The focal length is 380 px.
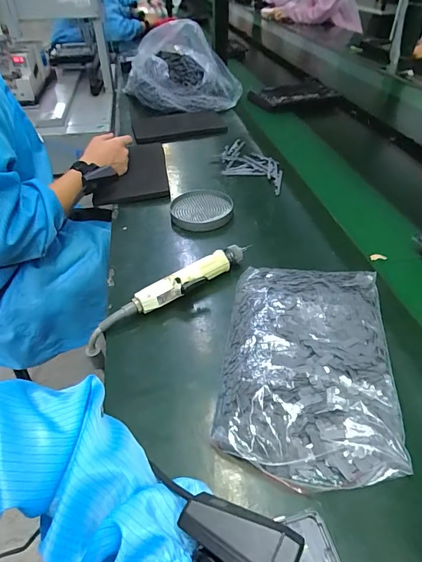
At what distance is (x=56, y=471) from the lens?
10.64 inches

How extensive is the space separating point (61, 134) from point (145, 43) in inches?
14.44

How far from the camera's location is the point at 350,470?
358 mm

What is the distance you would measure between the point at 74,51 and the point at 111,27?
1.800 ft

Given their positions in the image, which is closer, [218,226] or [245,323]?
[245,323]

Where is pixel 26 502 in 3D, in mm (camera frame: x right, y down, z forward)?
(-121, 145, 251)

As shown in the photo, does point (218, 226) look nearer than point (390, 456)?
No

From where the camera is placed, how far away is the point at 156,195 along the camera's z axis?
739mm

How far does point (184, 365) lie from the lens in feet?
1.48

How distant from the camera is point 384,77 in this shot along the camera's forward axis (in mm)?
1524

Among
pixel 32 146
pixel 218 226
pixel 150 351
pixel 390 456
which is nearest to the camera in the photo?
pixel 390 456

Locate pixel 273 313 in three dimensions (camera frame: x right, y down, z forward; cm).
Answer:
(7.8, 3.9, 46.8)

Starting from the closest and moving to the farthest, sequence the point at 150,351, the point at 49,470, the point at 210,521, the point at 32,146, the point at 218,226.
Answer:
the point at 210,521
the point at 49,470
the point at 150,351
the point at 218,226
the point at 32,146

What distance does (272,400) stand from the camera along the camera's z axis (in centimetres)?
38.6

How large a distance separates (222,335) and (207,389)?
85 millimetres

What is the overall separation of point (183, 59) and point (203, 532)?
52.21 inches

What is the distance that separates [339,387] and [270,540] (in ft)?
0.68

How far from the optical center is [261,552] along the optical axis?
21.5cm

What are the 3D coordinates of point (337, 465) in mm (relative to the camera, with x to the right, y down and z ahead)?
(119, 172, 361)

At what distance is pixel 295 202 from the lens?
2.362ft

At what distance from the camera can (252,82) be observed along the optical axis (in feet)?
4.81

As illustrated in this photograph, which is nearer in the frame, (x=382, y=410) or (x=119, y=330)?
(x=382, y=410)

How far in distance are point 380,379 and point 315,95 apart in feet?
3.43
